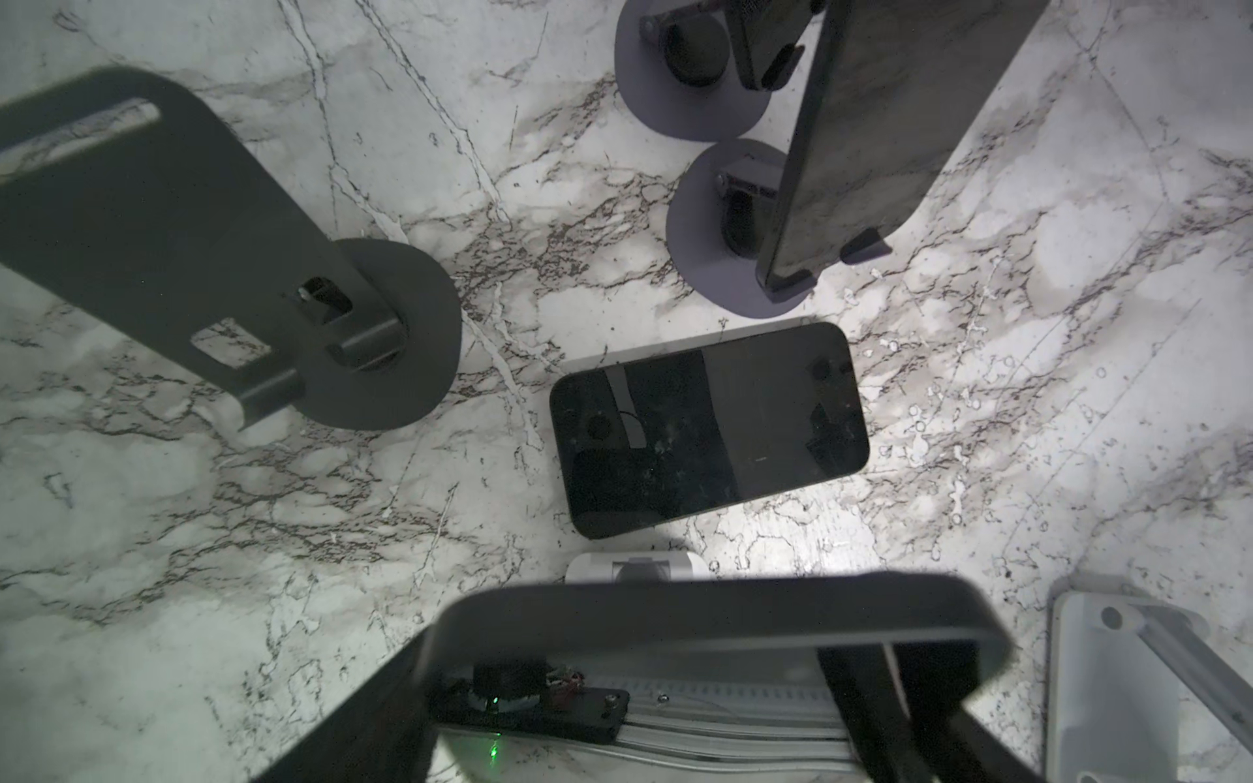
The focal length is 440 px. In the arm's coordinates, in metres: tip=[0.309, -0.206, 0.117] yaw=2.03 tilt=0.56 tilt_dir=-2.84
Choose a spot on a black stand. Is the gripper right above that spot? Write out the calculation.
Black stand: at (150, 224)
Where the gripper would land: (616, 540)
Offset right in the image ~ -0.118 m
Offset up in the image ~ 0.093 m
Image right, in the arm's axes = (cos(yaw), sin(yaw)) = (cos(2.03), sin(2.03)) = (-0.443, 0.896)
Image up, in the arm's axes = (-sin(yaw), cos(yaw)) = (-0.896, -0.443)
Move = offset right * image right + offset up * image up = -0.118 * (-0.443, 0.896) + 0.093 * (-0.896, -0.443) = (-0.031, -0.147) m
Goal = tip + move = (0.309, -0.206) + (-0.031, -0.147) = (0.278, -0.353) m
Distance to move = sqrt((-0.031)**2 + (-0.147)**2) = 0.150 m
Lined up (within 0.02 m)? 0.150 >= 0.02, so no
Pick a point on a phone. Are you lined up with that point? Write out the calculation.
Phone: at (707, 428)
Where the gripper would land: (616, 540)
Offset right in the image ~ 0.043 m
Offset up in the image ~ 0.048 m
Image right, in the arm's axes = (cos(yaw), sin(yaw)) = (cos(2.03), sin(2.03)) = (-0.443, 0.896)
Image up, in the arm's axes = (-sin(yaw), cos(yaw)) = (-0.896, -0.443)
Move = offset right * image right + offset up * image up = 0.043 * (-0.443, 0.896) + 0.048 * (-0.896, -0.443) = (-0.062, 0.017) m
Goal = tip + move = (0.309, -0.206) + (-0.062, 0.017) = (0.247, -0.189) m
Distance to move = sqrt((-0.062)**2 + 0.017**2) = 0.064 m
Lined up (within 0.02 m)? 0.064 >= 0.02, so no
